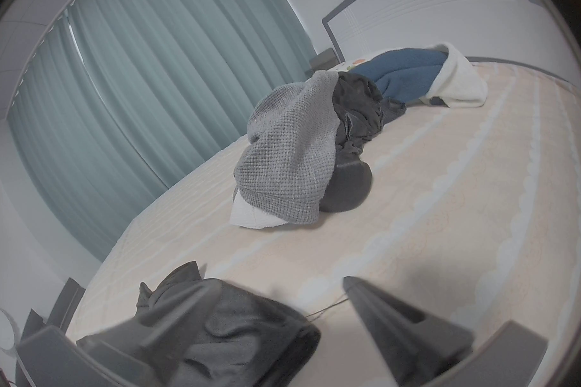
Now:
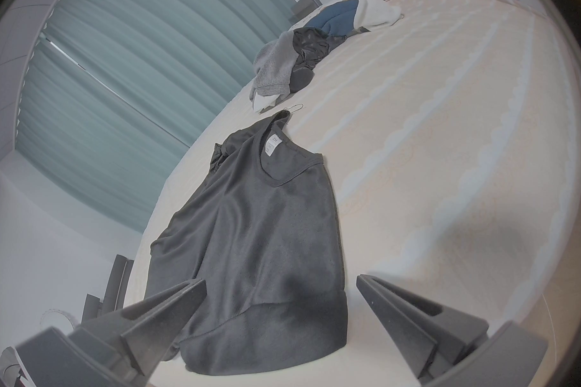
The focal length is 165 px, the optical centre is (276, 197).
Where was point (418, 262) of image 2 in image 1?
out of view
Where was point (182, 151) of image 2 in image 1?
[158, 190]
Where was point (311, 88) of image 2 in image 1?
[382, 237]
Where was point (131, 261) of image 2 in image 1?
[82, 289]
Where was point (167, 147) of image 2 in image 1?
[144, 181]
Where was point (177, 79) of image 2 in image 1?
[172, 110]
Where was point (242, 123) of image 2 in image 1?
[211, 221]
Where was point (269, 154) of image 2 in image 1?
out of view
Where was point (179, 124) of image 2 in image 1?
[162, 160]
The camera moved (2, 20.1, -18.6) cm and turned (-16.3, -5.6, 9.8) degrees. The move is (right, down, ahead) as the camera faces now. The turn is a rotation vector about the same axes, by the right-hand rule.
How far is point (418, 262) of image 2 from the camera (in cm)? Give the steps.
Same point in image 1: out of view, so can't triangulate
Depth by eye ≈ 7.8 cm
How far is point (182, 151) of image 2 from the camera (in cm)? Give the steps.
Same point in image 1: (158, 190)
Lens distortion: too large to triangulate
Depth by eye ≈ 152.0 cm
